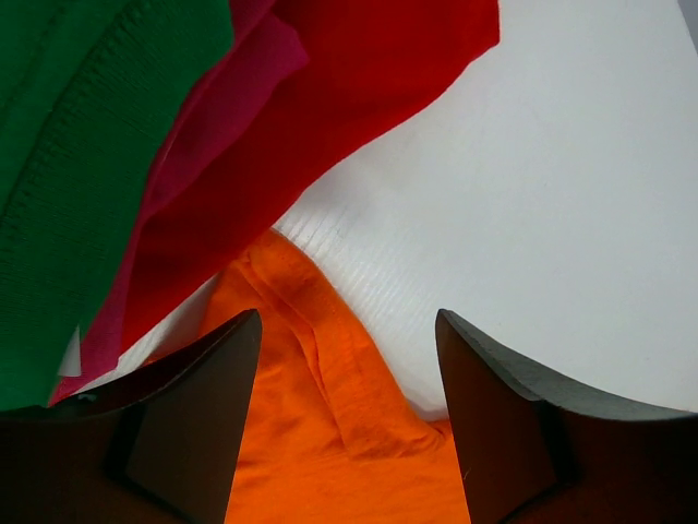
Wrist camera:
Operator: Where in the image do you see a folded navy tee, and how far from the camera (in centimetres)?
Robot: not found
Operator: Point to a red tee.
Robot: (327, 98)
